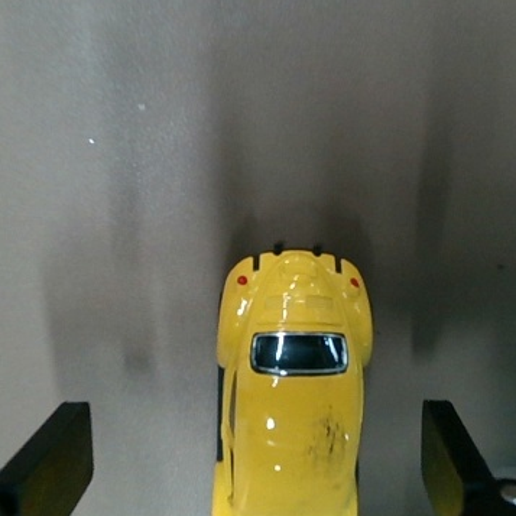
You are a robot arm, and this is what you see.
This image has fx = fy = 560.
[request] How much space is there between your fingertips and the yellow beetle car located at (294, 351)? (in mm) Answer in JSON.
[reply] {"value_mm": 40}
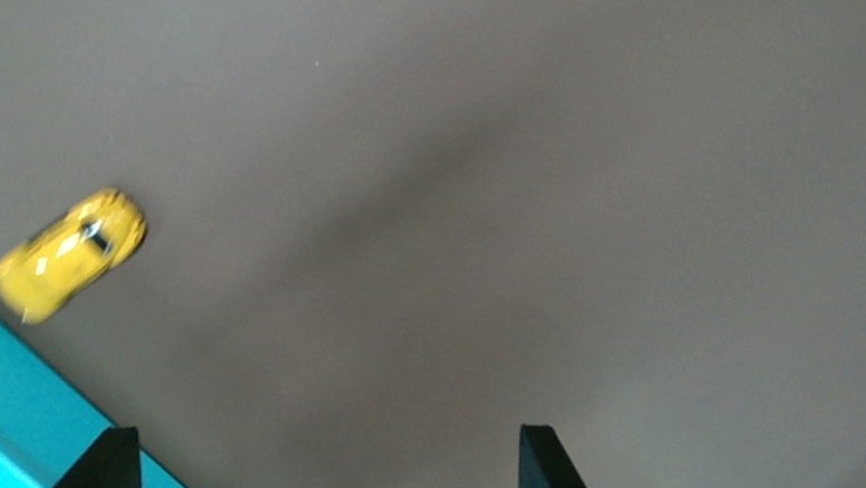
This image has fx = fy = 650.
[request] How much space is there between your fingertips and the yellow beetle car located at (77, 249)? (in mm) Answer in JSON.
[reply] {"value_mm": 318}
